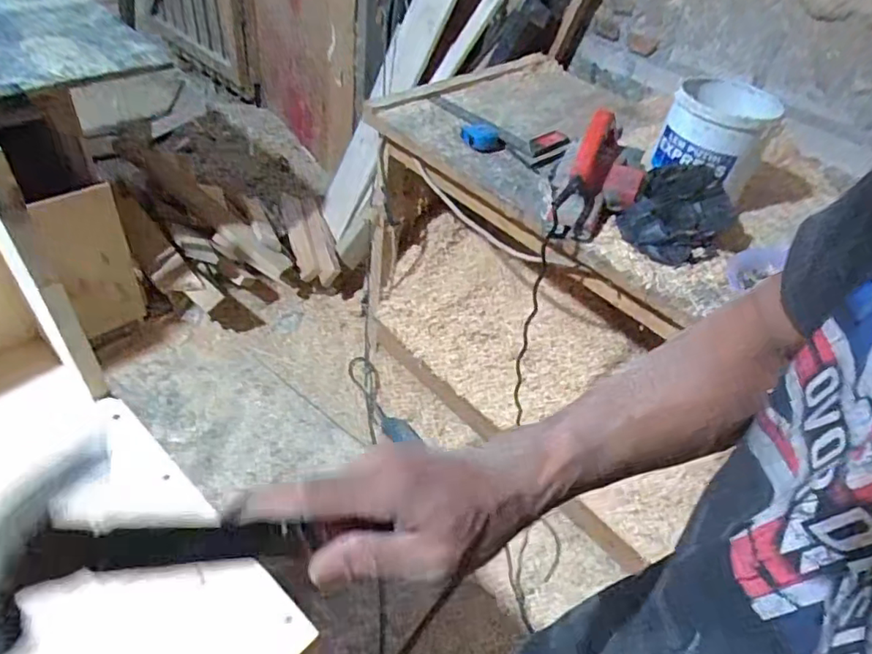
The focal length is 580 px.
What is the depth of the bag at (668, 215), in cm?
94.1
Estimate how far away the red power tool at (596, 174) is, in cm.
93.3
